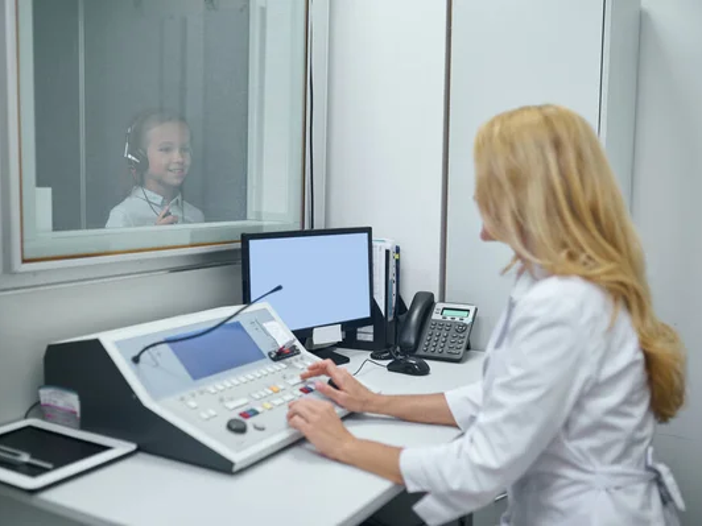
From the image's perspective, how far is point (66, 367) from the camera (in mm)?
1388

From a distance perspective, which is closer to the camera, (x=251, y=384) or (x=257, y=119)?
(x=251, y=384)

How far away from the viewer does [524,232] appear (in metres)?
1.17

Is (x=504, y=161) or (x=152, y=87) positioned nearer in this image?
(x=504, y=161)

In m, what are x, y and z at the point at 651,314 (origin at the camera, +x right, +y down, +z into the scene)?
(0.49, 0.08, 1.17)

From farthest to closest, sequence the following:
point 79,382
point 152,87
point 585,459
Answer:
1. point 152,87
2. point 79,382
3. point 585,459

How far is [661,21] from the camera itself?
2.09 m

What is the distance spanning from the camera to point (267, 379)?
1508 millimetres

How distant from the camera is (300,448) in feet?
4.37

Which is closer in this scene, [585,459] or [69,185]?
[585,459]

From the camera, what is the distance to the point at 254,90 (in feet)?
7.01

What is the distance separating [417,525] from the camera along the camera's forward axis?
1.95 meters

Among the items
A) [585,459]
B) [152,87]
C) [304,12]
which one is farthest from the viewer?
[304,12]

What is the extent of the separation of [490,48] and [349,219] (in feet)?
2.27

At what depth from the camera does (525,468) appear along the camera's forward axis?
3.67 ft

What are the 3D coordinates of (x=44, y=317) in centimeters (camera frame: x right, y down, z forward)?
(-62, 11, 144)

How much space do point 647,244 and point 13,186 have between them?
1.74 meters

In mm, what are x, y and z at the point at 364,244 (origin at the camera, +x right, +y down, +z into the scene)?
(41, -54, 2080)

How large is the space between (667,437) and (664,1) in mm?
1299

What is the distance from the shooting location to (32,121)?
1.39m

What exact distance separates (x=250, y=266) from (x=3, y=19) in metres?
0.77

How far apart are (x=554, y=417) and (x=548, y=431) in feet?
0.08

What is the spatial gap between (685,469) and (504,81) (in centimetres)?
128
